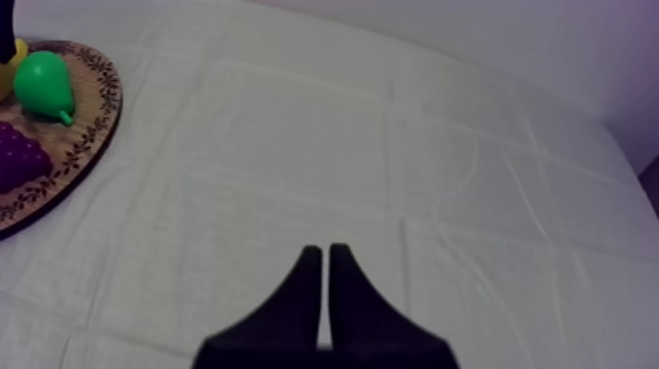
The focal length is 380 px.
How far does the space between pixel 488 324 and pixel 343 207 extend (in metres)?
0.168

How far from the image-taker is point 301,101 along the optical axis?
43.1 cm

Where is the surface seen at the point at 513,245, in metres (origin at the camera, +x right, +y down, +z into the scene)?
(0.181, 0.063, 0.368)

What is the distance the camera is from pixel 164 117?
36.4 cm

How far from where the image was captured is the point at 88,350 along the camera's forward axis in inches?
7.88

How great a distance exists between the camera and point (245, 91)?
419mm

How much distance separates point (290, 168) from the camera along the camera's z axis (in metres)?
0.359

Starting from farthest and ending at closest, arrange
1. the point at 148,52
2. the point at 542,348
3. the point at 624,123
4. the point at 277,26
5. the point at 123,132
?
the point at 624,123 > the point at 277,26 > the point at 148,52 > the point at 123,132 > the point at 542,348

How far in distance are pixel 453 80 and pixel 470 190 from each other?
0.233 metres

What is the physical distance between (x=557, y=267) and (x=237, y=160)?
1.163ft

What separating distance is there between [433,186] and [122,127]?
1.090 ft

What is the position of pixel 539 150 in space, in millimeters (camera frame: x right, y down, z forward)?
(294, -52, 506)

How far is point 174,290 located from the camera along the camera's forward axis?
250mm

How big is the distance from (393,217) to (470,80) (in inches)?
13.43

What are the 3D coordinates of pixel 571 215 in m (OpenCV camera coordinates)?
(0.301, 0.038, 0.432)

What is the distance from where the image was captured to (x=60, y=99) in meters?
0.307

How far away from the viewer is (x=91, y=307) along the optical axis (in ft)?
0.725

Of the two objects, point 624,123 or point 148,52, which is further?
point 624,123

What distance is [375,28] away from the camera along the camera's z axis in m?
0.595

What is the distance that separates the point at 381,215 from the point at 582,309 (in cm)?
24.4

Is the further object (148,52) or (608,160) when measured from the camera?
(608,160)

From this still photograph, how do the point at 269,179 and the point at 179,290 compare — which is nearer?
the point at 179,290

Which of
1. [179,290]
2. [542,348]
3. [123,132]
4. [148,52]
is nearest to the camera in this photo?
[179,290]
